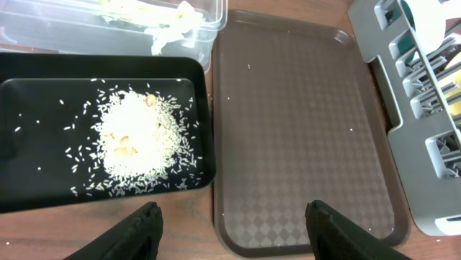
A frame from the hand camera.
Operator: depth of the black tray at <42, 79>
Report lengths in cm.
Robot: About 31.1cm
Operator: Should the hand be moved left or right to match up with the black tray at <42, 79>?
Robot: Left
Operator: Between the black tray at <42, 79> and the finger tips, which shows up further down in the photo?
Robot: The finger tips
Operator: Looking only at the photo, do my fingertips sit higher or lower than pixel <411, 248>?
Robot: Higher
